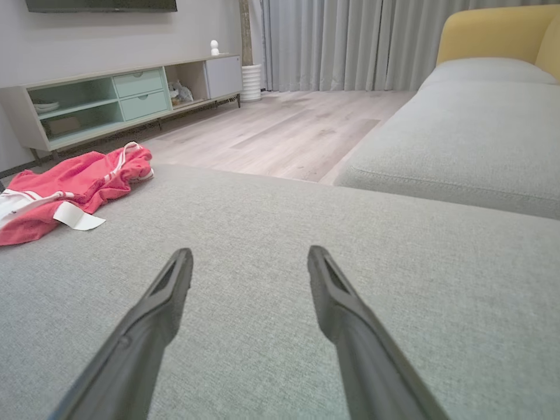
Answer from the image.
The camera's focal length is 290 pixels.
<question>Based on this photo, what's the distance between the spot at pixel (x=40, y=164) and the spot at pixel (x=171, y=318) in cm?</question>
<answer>about 236.9 cm</answer>
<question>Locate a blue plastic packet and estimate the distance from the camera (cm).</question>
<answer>no blue plastic packet in this image</answer>
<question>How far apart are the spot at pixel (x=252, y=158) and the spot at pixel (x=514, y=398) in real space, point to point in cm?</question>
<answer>about 160.3 cm</answer>
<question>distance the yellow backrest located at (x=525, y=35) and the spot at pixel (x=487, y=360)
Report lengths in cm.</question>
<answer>about 271.8 cm</answer>
